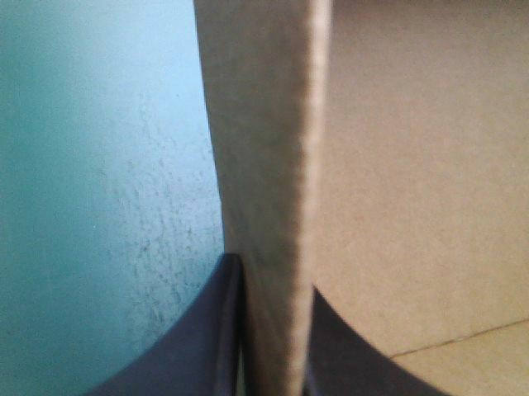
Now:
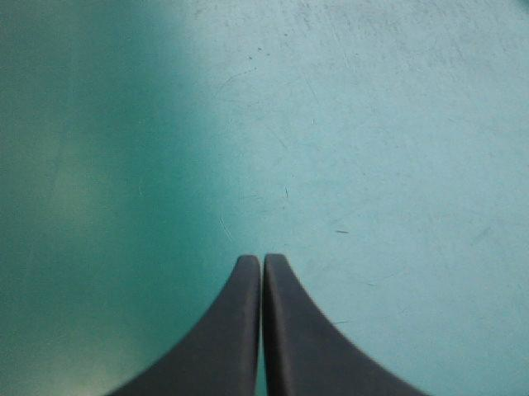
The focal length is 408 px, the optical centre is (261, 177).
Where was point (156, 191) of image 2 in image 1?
out of view
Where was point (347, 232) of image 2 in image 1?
out of view
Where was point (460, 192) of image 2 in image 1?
out of view
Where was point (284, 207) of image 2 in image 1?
out of view
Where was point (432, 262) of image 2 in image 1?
out of view
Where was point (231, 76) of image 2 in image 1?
out of view
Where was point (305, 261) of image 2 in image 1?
out of view
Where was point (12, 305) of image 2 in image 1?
out of view
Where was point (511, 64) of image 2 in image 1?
out of view
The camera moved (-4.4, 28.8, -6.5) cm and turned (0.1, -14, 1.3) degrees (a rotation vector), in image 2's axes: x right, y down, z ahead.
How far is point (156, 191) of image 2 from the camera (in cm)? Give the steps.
Match in image 1: out of view, so can't triangulate
Depth ≈ 32.4 cm
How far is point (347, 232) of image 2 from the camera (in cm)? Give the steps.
Match in image 1: out of view, so can't triangulate
Depth ≈ 30.6 cm
